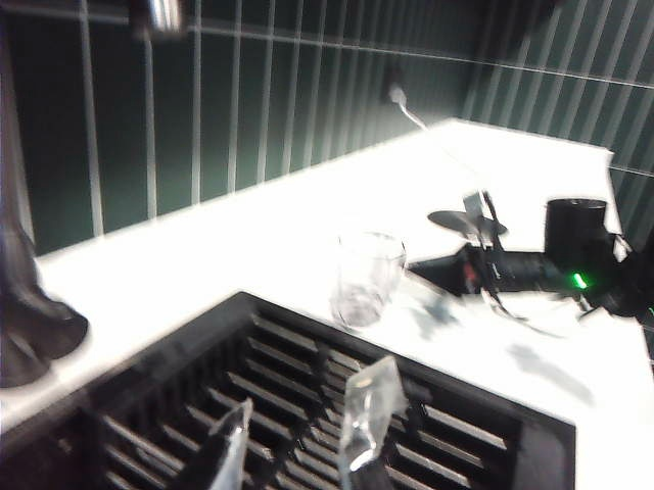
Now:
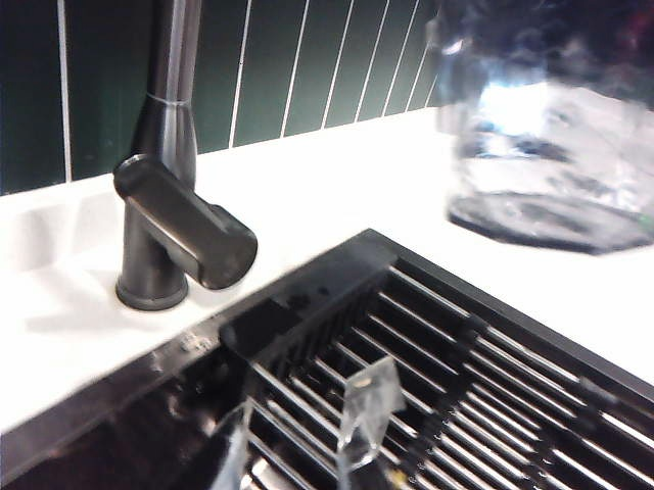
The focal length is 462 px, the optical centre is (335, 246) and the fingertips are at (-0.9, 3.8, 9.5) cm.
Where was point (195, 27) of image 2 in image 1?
[15, 172]
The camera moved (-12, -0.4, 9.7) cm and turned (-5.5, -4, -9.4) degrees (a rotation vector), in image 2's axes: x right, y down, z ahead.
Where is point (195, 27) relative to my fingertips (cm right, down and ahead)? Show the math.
In image 1: (15, 172)
Lens distortion: small
Corrected for the turn = (15, 172) rotated by (5.5, 4, 9.4) degrees = (73, 82)
Disparity in x = 73 - 195 = -122 px
Pixels from centre = 73 - 335 = -262 px
Depth = (focal length · move right - pixels from centre · move ahead) / disparity = (462 · (-12) - (-262) · 9.7) / (-122) = (-5544 - (-2541.4)) / (-122) = -3002.6 / (-122) = 24.6 cm
Right of the camera = (x - centre x) · depth / focal length = (195 - 335) · 24.6 / 462 = -7.5 cm
Down from the camera = (y - centre y) · depth / focal length = (27 - 246) · 24.6 / 462 = -11.7 cm
Offset = (right, down, depth) - fingertips = (-7.5, -11.7, 24.6) - (-0.9, 3.8, 9.5) = (-6.6, -15.5, 15.1) cm
Between the fingers? no
